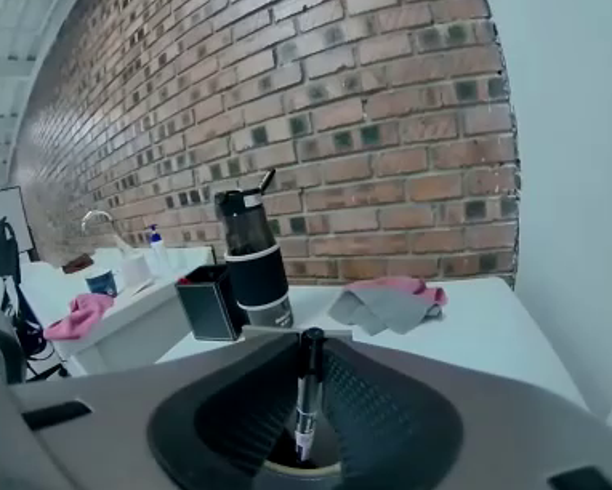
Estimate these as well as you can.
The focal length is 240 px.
Q: The point at (236, 152) and the point at (362, 20): which is further from the camera?
A: The point at (236, 152) is further away.
Q: depth from camera for the point at (430, 220)
In m, please.
A: It's roughly 0.485 m from the lens.
Q: need distance the point at (418, 170) to the point at (430, 220)
In m, please.
A: Roughly 0.111 m in a straight line.
Q: The point at (502, 273) and the point at (447, 199): distance (m)?
A: It's about 0.218 m.
Q: How far away from the viewer does the point at (418, 170) sit (m)?
A: Maybe 0.459 m.
Q: Estimate the camera's range to the point at (311, 138). In m, please.
A: 0.527 m or so.
